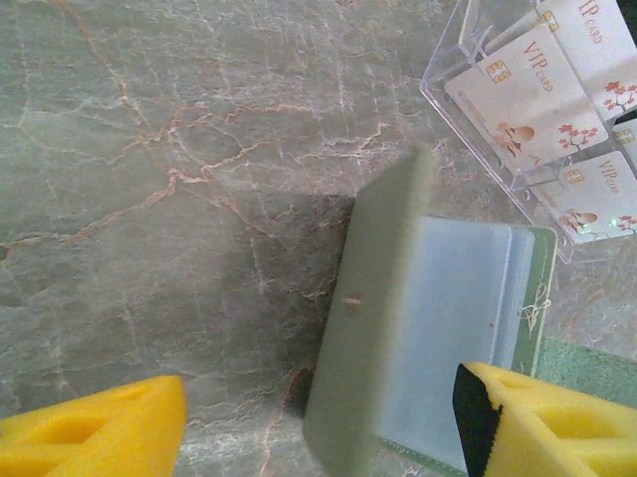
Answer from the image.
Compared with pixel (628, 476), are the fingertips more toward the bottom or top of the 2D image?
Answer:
top
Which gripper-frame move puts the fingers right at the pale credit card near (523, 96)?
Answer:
4.4 inches right, 2.0 inches up, 6.3 inches forward
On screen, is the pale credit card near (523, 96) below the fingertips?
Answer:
no
